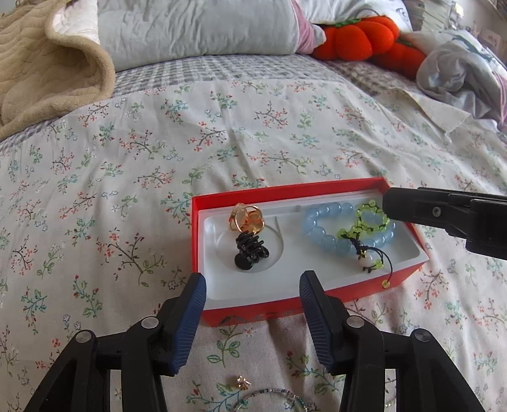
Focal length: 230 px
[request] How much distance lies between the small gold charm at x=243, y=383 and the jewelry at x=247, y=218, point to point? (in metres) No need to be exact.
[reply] That's roughly 0.13 m.
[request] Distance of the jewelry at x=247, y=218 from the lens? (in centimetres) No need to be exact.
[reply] The jewelry at x=247, y=218 sits about 19 cm away.
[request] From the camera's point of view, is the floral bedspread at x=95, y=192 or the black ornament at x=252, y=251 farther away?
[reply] the floral bedspread
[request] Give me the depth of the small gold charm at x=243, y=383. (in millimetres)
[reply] Roughly 144 mm from the viewpoint.
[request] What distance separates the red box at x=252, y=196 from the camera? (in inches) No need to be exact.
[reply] I'd estimate 8 in.
